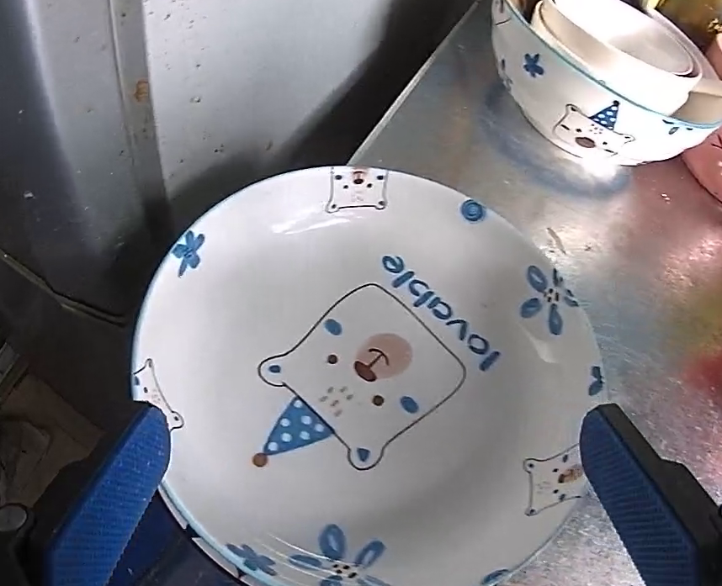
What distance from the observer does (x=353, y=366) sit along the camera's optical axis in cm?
21.2

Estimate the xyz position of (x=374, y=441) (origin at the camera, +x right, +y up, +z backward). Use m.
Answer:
(0.005, -0.058, -0.196)

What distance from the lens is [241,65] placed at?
0.771 feet

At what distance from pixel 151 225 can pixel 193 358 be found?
0.276 feet

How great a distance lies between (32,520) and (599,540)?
248mm

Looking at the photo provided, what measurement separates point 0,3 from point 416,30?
1.512ft

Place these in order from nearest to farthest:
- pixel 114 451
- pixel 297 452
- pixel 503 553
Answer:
1. pixel 114 451
2. pixel 503 553
3. pixel 297 452

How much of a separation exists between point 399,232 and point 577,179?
17.9 centimetres

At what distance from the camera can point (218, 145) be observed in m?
0.258

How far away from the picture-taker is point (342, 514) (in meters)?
0.178

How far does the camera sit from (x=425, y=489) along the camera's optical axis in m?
0.189

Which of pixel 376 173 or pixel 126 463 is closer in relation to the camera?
pixel 126 463

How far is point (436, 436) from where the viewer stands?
0.662 feet

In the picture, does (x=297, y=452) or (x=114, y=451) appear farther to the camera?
(x=297, y=452)

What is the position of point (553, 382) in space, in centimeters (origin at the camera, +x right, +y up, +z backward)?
(8.3, -4.0, -21.1)

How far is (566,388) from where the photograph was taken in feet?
0.672

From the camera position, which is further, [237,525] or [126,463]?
[237,525]

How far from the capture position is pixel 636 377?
0.271m

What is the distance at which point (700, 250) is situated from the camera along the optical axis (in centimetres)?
33.8

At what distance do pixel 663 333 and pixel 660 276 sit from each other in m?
0.047

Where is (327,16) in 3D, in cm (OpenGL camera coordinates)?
(-2.2, 17.3, -29.1)

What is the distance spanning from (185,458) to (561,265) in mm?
239

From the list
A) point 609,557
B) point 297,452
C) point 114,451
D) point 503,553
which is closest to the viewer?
point 114,451
